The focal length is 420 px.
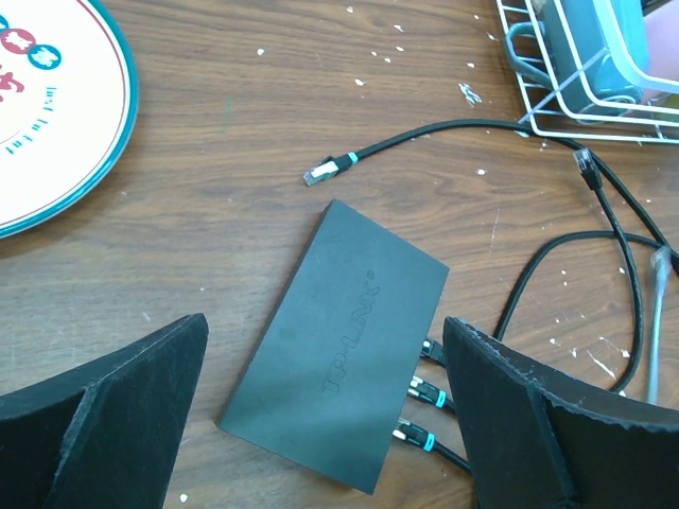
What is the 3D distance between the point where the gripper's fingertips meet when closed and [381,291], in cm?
13.2

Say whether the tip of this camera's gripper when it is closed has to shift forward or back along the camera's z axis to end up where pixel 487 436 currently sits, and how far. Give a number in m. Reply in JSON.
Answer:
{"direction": "back", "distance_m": 0.043}

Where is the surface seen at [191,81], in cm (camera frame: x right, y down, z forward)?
(-11.0, -12.6, 29.3)

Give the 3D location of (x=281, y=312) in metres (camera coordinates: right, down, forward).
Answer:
(-0.039, 0.033, 0.248)

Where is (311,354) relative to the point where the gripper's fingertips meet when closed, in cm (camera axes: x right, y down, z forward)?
(-1.3, 3.4, 10.0)

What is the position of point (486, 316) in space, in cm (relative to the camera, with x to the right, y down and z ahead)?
(11.3, 4.7, 33.3)

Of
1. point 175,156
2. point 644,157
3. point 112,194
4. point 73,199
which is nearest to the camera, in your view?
point 73,199

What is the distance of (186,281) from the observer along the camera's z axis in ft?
0.840

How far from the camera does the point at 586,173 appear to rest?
0.383 m

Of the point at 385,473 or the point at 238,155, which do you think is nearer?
the point at 385,473

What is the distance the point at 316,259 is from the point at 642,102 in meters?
0.334

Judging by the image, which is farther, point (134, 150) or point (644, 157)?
point (644, 157)

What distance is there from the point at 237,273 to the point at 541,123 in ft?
1.103

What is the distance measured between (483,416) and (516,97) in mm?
396

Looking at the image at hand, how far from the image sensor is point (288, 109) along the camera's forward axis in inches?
12.42

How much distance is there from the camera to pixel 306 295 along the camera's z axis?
10.08 inches

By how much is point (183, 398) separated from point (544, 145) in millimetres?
412

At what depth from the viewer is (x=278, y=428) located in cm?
23.0

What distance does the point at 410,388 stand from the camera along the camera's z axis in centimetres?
27.7

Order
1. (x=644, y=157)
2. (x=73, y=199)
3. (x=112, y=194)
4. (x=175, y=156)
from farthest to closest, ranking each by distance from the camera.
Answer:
(x=644, y=157)
(x=175, y=156)
(x=112, y=194)
(x=73, y=199)

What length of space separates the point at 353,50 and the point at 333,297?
0.738 ft

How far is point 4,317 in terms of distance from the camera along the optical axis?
0.715 feet

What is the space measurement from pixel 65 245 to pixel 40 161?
1.97 inches

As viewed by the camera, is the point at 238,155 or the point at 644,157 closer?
the point at 238,155

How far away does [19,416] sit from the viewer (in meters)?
0.064

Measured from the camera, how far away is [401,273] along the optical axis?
286 mm

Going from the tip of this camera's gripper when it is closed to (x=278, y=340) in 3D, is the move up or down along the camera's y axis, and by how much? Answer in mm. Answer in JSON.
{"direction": "down", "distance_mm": 24}
